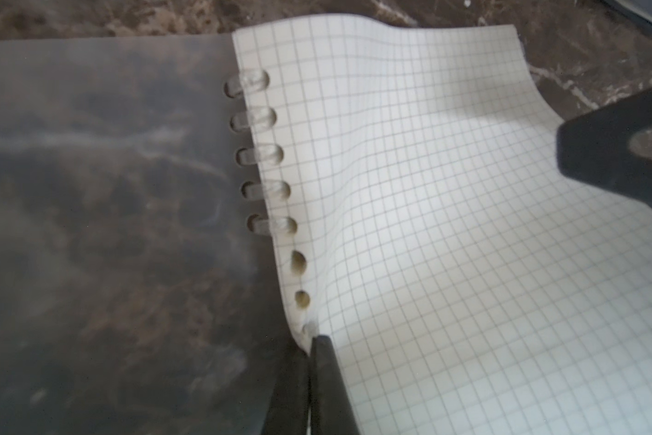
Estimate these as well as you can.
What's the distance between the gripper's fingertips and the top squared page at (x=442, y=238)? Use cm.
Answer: 6.0 centimetres.
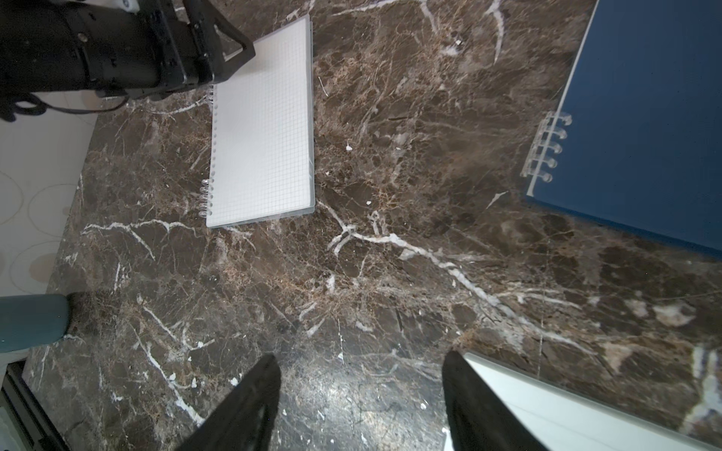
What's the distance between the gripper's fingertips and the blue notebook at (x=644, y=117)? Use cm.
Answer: 21.3 centimetres.
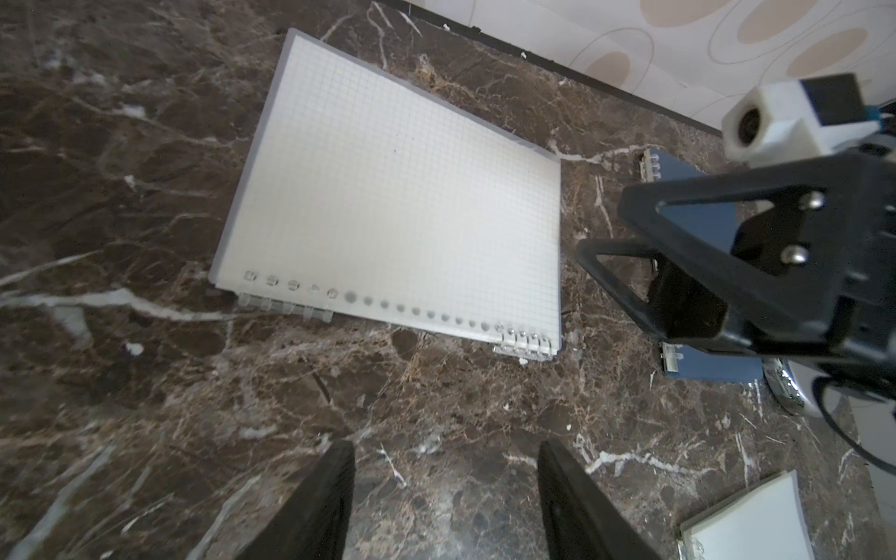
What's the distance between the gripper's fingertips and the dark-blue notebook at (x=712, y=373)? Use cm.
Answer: 32.2 centimetres.
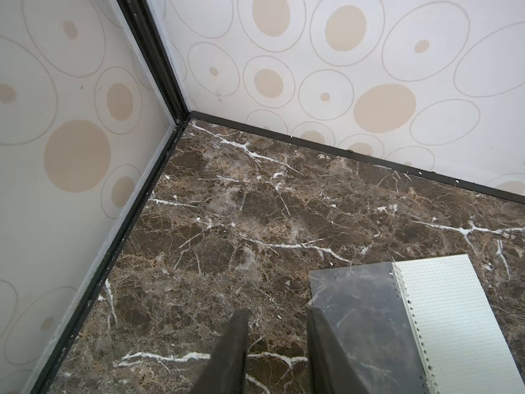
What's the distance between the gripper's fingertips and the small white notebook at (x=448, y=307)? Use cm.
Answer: 41.9 centimetres.
